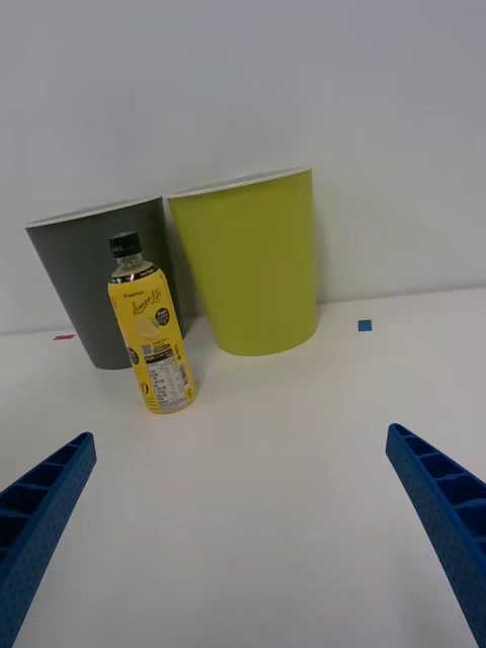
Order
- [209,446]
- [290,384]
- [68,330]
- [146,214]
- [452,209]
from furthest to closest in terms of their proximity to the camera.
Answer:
[68,330]
[452,209]
[146,214]
[290,384]
[209,446]

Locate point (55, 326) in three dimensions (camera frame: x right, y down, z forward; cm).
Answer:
(-39.4, 0.3, 83.5)

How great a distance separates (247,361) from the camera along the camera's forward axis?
1.801ft

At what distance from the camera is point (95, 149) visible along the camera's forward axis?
65.1cm

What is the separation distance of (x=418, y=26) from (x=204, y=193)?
1.180ft

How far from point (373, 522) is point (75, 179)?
678 millimetres

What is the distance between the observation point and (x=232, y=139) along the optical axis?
60.6cm

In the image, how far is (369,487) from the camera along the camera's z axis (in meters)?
0.317

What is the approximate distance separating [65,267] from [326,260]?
1.322 feet

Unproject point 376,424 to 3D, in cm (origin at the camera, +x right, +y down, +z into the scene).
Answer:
(13.0, 9.7, 38.3)

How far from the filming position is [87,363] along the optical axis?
2.108 ft

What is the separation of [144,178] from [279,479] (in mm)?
531

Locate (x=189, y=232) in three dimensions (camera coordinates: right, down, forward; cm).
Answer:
(-6.5, -11.6, 49.8)

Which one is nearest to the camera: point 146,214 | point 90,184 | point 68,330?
point 146,214

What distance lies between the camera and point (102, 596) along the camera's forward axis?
0.274 metres

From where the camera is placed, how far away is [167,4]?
21.33 inches

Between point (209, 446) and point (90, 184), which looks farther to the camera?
point (90, 184)

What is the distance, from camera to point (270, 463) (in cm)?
36.3

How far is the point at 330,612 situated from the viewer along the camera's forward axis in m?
0.238

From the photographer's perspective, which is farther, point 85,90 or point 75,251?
point 85,90

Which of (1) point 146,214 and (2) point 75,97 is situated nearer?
(1) point 146,214

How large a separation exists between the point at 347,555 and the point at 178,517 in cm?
13.7

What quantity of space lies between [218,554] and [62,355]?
1.696 ft
